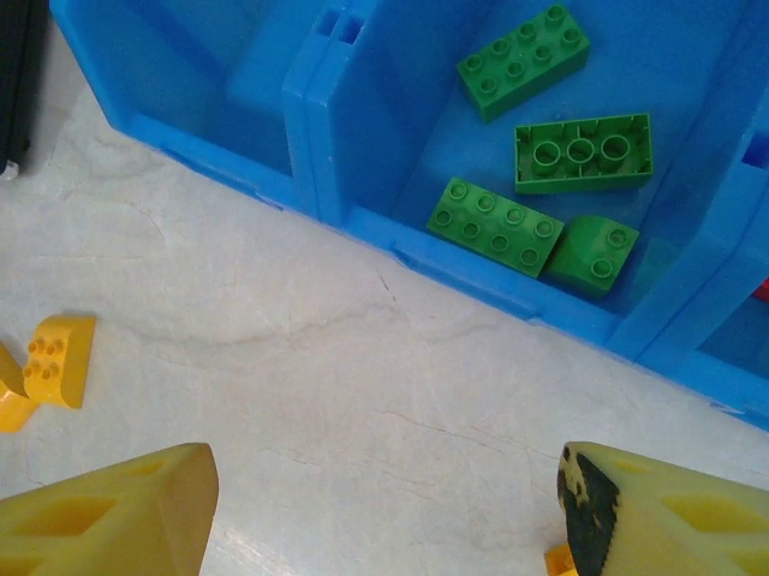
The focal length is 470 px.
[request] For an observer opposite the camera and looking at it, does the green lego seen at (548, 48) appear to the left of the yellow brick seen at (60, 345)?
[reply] Yes
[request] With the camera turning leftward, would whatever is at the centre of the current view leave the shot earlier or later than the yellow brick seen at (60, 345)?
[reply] Earlier
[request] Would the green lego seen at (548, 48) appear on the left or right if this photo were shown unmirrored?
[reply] Right
